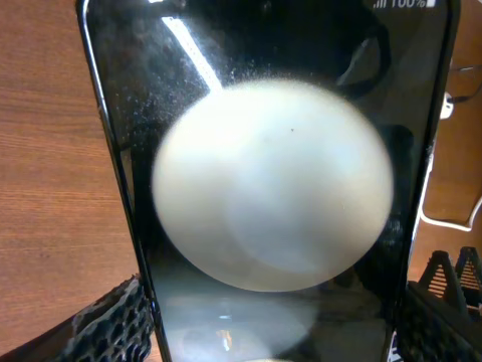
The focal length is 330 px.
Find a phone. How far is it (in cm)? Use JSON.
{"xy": [172, 48], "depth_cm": 6.7}
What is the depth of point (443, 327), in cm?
7.2
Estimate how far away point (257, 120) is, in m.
0.072
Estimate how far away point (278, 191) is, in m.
0.079
